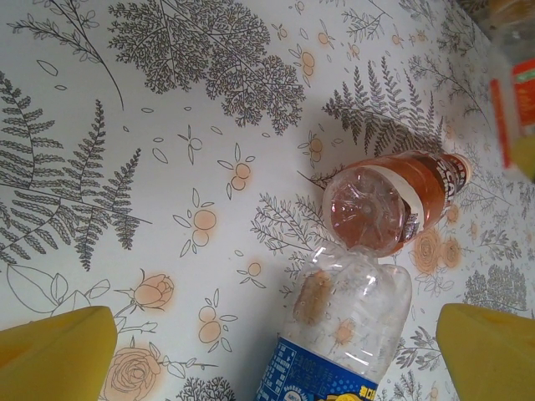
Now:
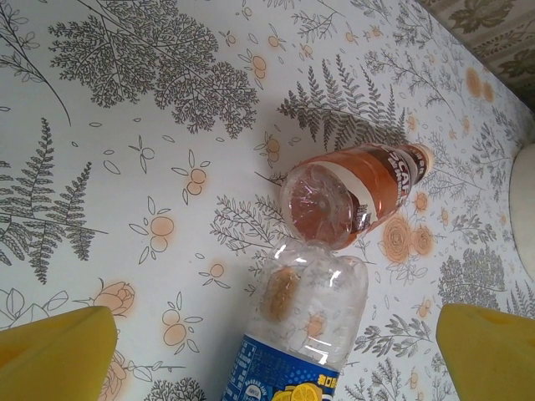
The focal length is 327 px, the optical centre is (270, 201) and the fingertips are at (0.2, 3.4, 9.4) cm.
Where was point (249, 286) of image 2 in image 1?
[284, 288]
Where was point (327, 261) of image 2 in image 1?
[367, 268]
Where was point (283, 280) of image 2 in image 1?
[317, 284]
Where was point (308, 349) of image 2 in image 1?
[351, 358]
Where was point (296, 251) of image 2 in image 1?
[335, 256]
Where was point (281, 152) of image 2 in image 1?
[323, 152]
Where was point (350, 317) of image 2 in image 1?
[392, 327]
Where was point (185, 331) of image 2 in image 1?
[219, 329]
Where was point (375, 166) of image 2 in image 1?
[425, 174]
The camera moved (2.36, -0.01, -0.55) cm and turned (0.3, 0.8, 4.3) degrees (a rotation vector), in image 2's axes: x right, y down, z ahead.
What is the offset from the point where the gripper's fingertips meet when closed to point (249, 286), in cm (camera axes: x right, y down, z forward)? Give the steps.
Same point in image 1: (284, 288)
Lens distortion: small
Without the rotation = (284, 288) rotated by (-0.3, -0.8, -4.3) degrees = (286, 289)
Disparity in x = 286 - 249 = 37 px
Pixels from centre = 286 - 270 = 16 px
Depth = (focal length × move right - pixels from centre × move ahead) / disparity = (327 × 2.36 - 16 × (-0.55)) / 37 = (771.72 - (-8.8)) / 37 = 780.52 / 37 = 21.1 cm
Right of the camera = (x - centre x) × depth / focal length = (249 - 270) × 21.1 / 327 = -1.4 cm
Down from the camera = (y - centre y) × depth / focal length = (286 - 201) × 21.1 / 327 = 5.5 cm
From the fingertips = (right, down, depth) - fingertips = (-1.4, 5.5, 21.1) - (0.2, 3.4, 9.4) = (-1.6, 2.1, 11.7) cm
Would the fingertips close on that exact spot? no
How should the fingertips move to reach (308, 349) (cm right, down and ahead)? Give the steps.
Same point in image 1: (351, 358)
Lens distortion: small
Without the rotation = (351, 358) rotated by (-0.3, -0.8, -4.3) degrees = (358, 353)
Disparity in x = 358 - 308 = 50 px
Pixels from centre = 358 - 270 = 88 px
Depth = (focal length × move right - pixels from centre × move ahead) / disparity = (327 × 2.36 - 88 × (-0.55)) / 50 = (771.72 - (-48.4)) / 50 = 820.12 / 50 = 16.4 cm
Right of the camera = (x - centre x) × depth / focal length = (308 - 270) × 16.4 / 327 = 1.9 cm
Down from the camera = (y - centre y) × depth / focal length = (349 - 201) × 16.4 / 327 = 7.4 cm
From the fingertips = (right, down, depth) - fingertips = (1.9, 7.4, 16.4) - (0.2, 3.4, 9.4) = (1.7, 4.0, 7.0) cm
Would the fingertips close on that exact spot? no
